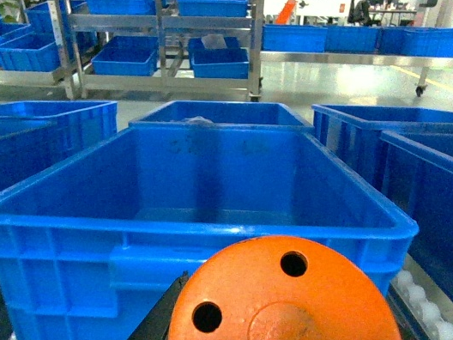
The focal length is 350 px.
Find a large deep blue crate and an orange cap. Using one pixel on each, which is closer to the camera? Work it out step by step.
Large deep blue crate: pixel (350, 129), depth: about 72.4 cm
Orange cap: pixel (280, 324), depth: about 6.2 cm
Depths: 6.2 < 72.4
Closer to the camera: orange cap
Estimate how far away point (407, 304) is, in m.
0.450
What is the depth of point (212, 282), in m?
0.068
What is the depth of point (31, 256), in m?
0.238
